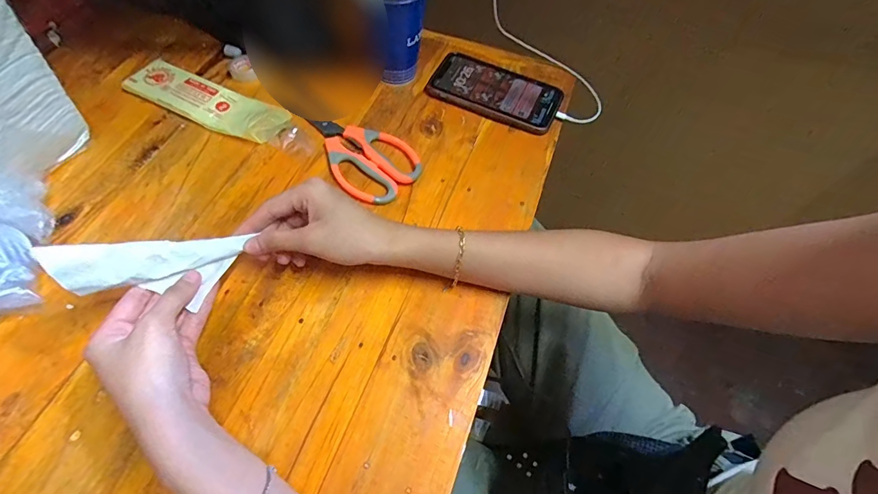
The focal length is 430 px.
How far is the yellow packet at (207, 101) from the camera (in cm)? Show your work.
Edges: (132, 74), (280, 134)
Real size parallel to the image plane ≈ 17.6 cm
Size in pixels = sqrt((280 - 132)^2 + (134 - 74)^2) = 160 px
Distance from the camera = focal length * real size / size in pixels = 430 * 17.6 / 160 = 47.3 cm
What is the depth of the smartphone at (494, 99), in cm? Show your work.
Edges: (434, 72), (555, 115)
Real size parallel to the image plane ≈ 15.4 cm
Size in pixels = sqrt((555 - 434)^2 + (115 - 72)^2) = 128 px
Distance from the camera = focal length * real size / size in pixels = 430 * 15.4 / 128 = 51.7 cm
